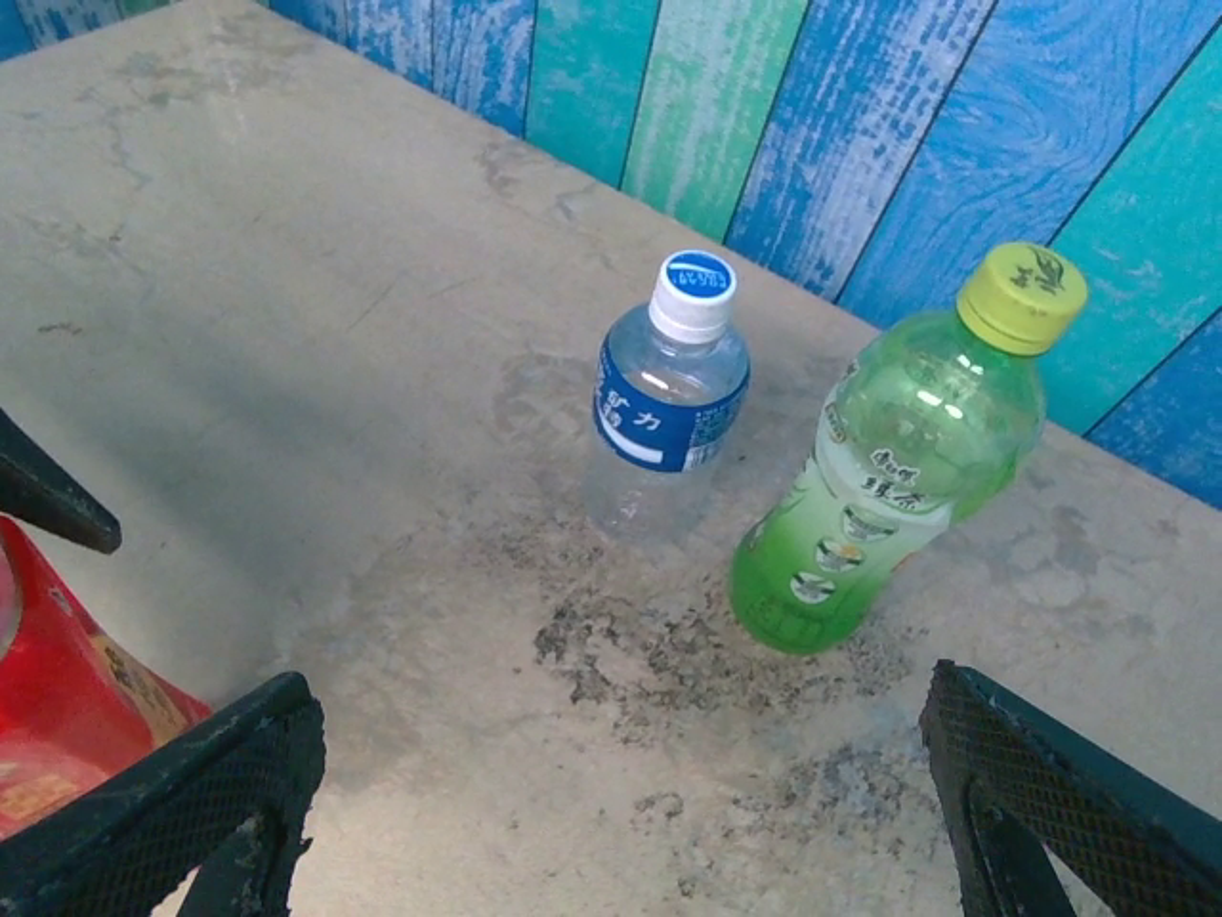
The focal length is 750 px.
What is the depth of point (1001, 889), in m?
0.078
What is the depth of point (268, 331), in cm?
43.8
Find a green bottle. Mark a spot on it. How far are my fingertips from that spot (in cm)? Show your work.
Where the fingertips would meet: at (622, 709), depth: about 9.6 cm
Green bottle: at (888, 488), depth: about 24.9 cm
Forward = object depth - fingertip depth = 24.9 - 9.6 = 15.3 cm
Right of the fingertips: about 9.1 cm
Down from the fingertips: about -2.1 cm
Distance = sqrt(forward^2 + right^2 + down^2) = sqrt(15.3^2 + 9.1^2 + (-2.1)^2) = 17.9 cm
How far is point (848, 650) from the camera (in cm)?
37.5
